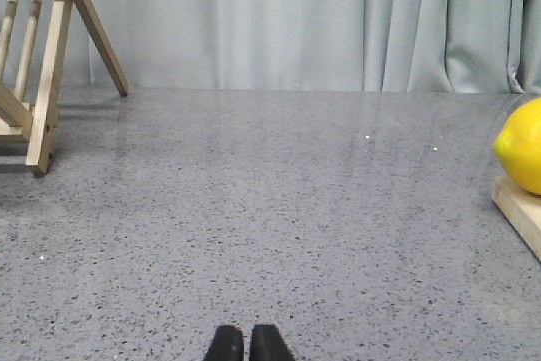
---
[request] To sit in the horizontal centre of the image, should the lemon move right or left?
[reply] Left
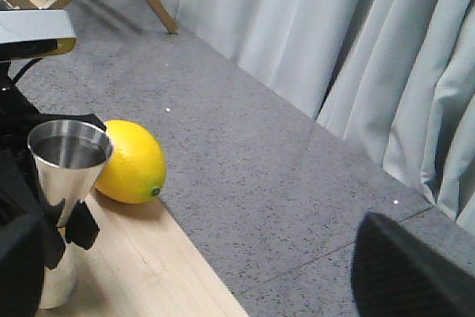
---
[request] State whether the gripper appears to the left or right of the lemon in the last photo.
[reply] Right
